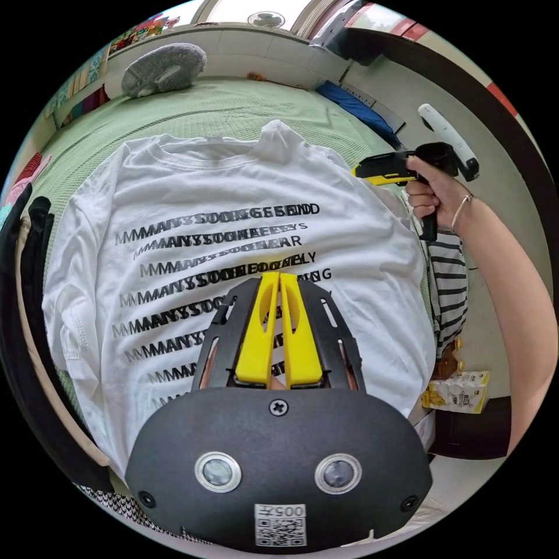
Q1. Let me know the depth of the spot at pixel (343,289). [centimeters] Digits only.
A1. 19.9

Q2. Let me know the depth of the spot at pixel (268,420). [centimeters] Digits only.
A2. 4.2

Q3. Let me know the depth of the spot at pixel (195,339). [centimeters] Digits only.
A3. 13.5

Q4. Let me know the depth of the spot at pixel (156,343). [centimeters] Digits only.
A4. 12.1

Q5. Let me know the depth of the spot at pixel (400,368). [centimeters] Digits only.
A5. 20.8

